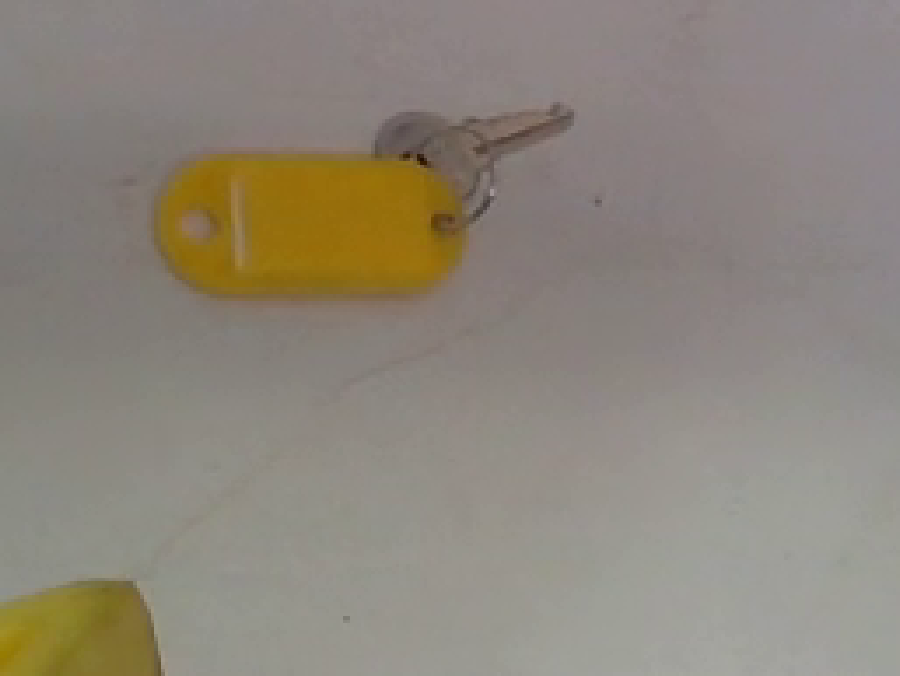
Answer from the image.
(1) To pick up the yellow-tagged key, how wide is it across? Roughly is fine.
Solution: 2 cm
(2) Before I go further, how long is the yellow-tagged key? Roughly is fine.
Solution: 5 cm
